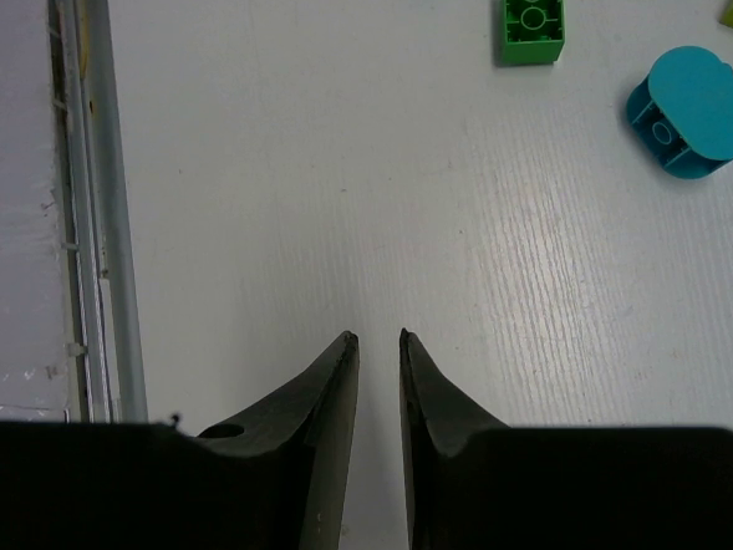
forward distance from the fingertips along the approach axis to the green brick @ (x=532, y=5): 20.7 cm.
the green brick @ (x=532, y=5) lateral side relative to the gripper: Right.
